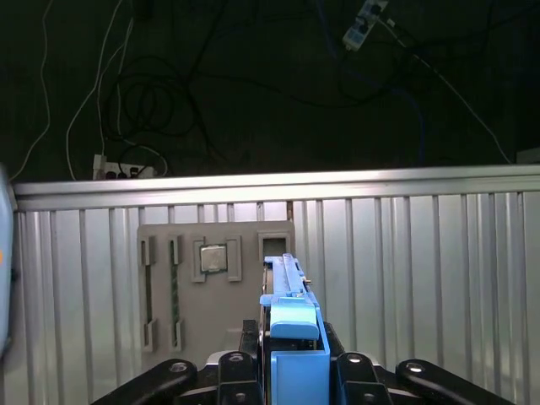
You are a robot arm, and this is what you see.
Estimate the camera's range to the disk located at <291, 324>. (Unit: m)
0.119
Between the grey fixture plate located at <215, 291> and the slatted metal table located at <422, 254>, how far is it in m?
0.285
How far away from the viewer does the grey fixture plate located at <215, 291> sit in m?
0.439
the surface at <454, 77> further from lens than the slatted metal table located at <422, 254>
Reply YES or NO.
YES
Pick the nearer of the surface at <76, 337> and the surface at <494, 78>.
surface at <76, 337>
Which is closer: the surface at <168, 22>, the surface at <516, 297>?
surface at <516, 297>
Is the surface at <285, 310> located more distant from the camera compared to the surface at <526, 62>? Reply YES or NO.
NO
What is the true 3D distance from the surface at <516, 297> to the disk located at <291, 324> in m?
0.486
